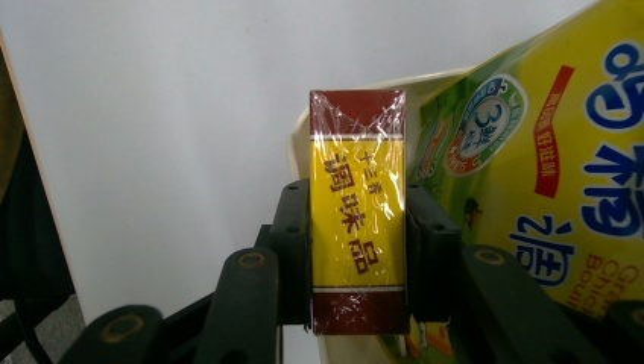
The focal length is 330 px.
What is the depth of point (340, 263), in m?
0.084
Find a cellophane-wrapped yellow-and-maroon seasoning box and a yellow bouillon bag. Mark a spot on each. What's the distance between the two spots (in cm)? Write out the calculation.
Cellophane-wrapped yellow-and-maroon seasoning box: at (359, 211), depth: about 8.4 cm
Yellow bouillon bag: at (547, 175), depth: about 9.2 cm
Difference across the image: about 5.5 cm
Depth difference = 9.2 - 8.4 = 0.8 cm
Distance = sqrt(difference across the image^2 + depth difference^2) = sqrt(5.5^2 + 0.8^2) = 5.6 cm
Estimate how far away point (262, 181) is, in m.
0.211
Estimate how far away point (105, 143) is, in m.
0.203
